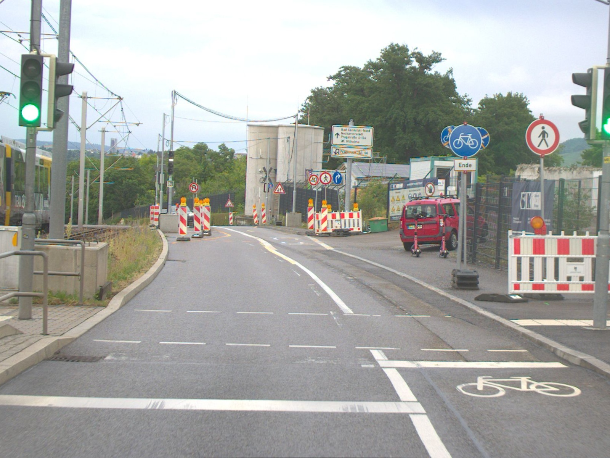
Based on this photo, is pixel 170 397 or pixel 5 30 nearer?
pixel 170 397

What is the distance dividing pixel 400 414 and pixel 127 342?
508 cm

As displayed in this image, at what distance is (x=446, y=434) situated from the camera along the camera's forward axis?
8807mm

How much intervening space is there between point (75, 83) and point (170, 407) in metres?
10.5

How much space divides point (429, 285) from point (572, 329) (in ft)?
29.1

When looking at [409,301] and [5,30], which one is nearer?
[409,301]

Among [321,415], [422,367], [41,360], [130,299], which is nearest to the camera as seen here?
[321,415]

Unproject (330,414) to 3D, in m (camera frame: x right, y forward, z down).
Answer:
(0.19, 9.60, 1.35)

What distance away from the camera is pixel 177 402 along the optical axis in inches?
394

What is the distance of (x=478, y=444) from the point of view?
842cm

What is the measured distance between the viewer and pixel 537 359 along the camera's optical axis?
13.3 m

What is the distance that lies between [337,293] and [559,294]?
370 cm

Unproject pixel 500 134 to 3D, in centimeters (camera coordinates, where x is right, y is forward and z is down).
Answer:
(355, 2368, -171)

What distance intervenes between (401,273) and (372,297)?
23.2ft

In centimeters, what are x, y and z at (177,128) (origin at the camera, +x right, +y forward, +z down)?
(-763, 7801, -599)

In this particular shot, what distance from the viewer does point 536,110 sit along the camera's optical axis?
21.3 meters

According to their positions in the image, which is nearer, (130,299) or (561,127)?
(130,299)

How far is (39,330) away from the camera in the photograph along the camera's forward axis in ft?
47.9

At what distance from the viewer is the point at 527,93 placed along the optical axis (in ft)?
69.1

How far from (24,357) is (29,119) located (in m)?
4.72

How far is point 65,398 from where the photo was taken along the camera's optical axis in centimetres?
1014

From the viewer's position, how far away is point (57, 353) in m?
12.5

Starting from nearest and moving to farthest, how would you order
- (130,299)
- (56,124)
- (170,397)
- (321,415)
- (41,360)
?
(321,415)
(170,397)
(41,360)
(56,124)
(130,299)
